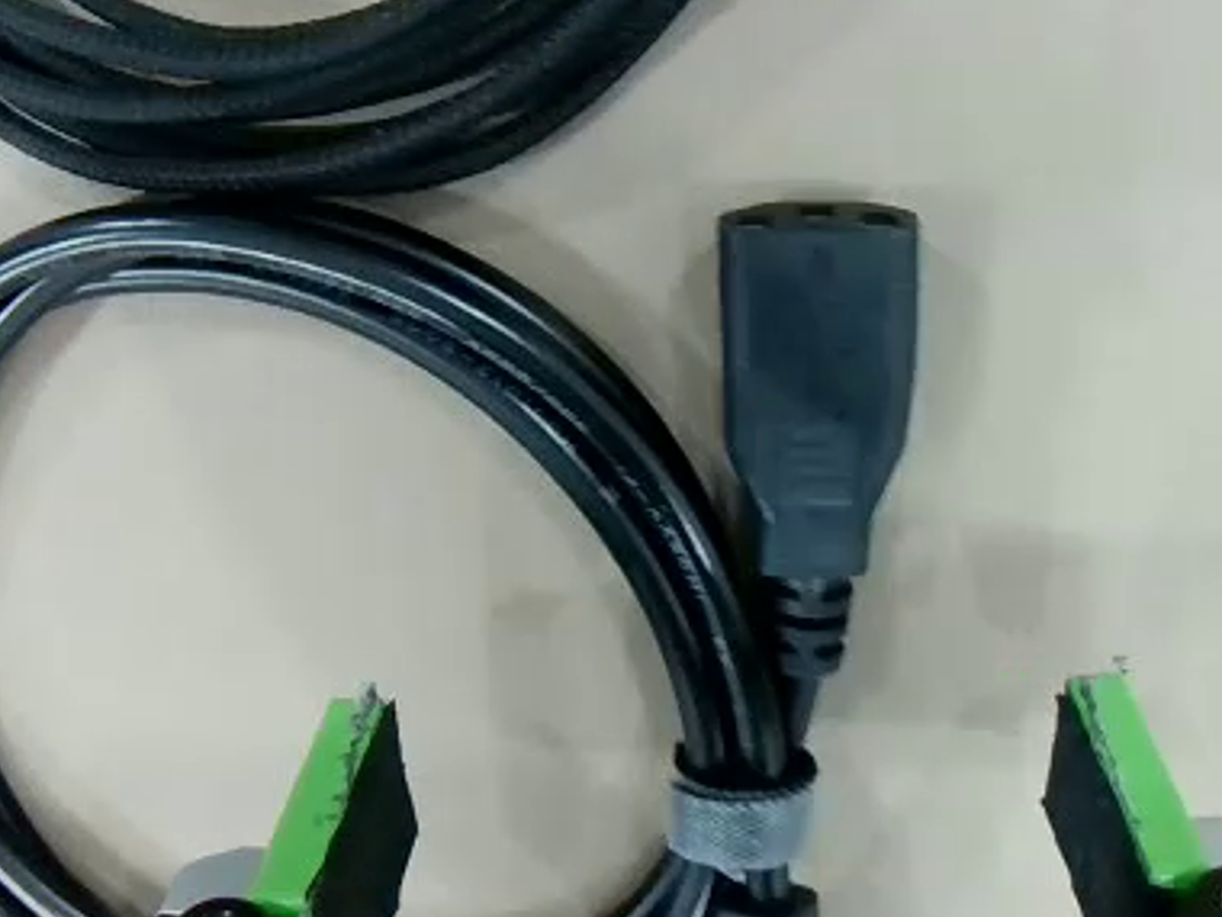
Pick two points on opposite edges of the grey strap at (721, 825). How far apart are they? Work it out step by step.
Physical span ≈ 1.8 cm
Edge pixels: (670, 823), (805, 830)
Apparent span = sqrt((805 - 670)^2 + (830 - 823)^2) = 135 px
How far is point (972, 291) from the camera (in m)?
0.143
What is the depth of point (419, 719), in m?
0.162
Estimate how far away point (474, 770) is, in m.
0.165
